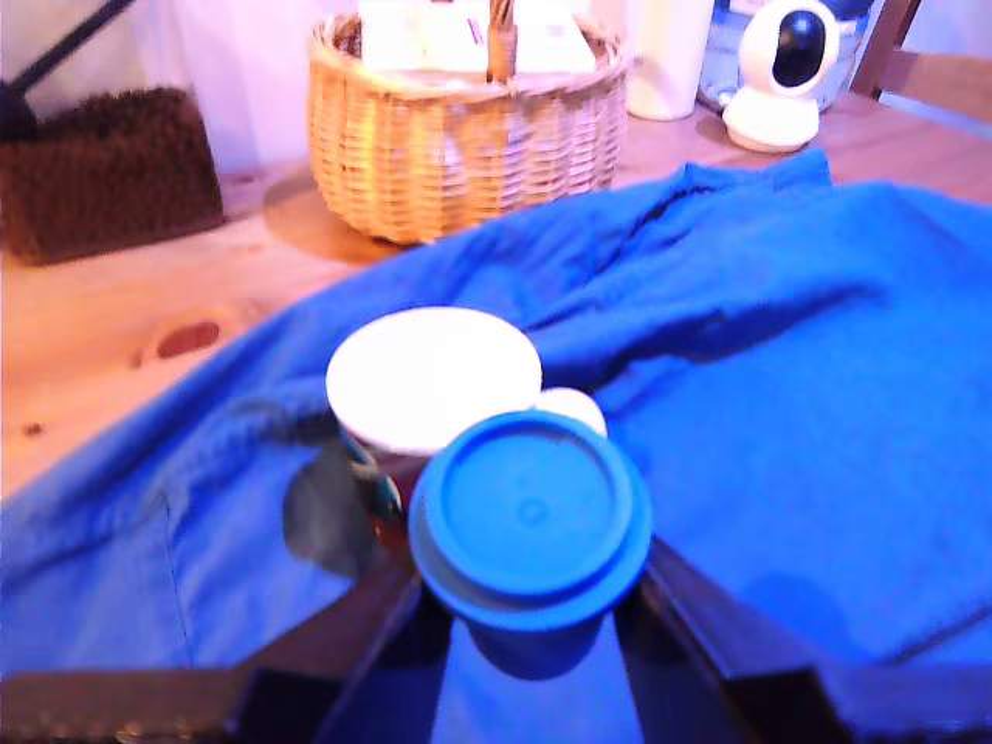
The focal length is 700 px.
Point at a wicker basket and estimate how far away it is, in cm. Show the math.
Position in the image: (419, 161)
Opposite edges: (308, 128), (623, 132)
Apparent span = √((623 - 308)² + (132 - 128)²) = 315 px
Physical span ≈ 20.9 cm
Distance = focal length × physical span / apparent span = 700 × 20.9 / 315 = 46.4 cm
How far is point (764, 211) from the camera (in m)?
0.45
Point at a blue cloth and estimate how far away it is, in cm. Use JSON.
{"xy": [777, 332], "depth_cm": 40.0}
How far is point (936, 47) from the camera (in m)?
0.81
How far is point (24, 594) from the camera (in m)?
0.27
